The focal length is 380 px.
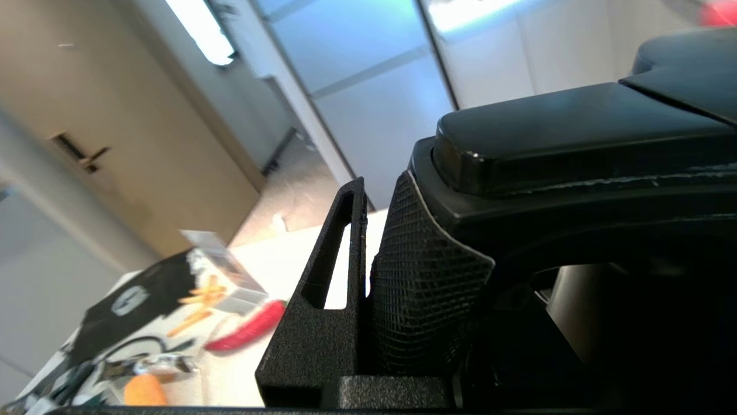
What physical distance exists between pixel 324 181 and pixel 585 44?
193.8cm

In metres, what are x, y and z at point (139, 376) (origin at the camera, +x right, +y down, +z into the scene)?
(-0.361, 0.266, 0.586)

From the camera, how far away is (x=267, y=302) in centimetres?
64.6

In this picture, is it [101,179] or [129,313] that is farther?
[101,179]

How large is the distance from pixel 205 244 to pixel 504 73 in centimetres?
151.6

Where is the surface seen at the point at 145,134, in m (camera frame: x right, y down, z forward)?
(-1.452, -0.476, 2.448)

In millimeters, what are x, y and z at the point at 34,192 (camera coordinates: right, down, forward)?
(-1652, -73, 1851)

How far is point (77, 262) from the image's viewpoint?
1.81 m

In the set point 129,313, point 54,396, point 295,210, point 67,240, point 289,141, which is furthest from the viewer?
point 289,141

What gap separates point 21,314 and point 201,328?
4.816 ft

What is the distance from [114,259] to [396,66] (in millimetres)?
1834

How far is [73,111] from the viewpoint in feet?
6.81

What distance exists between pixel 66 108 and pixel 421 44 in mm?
1924

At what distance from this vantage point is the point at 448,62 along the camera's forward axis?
1.70m

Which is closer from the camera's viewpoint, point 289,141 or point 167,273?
point 167,273

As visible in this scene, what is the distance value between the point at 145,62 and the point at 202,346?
2.61 m

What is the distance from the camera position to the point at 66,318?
5.594 feet

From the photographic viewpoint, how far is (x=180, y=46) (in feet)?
9.92

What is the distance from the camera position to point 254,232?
2870 mm

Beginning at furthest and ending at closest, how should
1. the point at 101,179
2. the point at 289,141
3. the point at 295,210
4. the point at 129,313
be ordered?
the point at 289,141
the point at 295,210
the point at 101,179
the point at 129,313

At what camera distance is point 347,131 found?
6.500ft

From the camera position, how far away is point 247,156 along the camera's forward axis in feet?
10.76

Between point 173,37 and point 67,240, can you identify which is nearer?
point 67,240
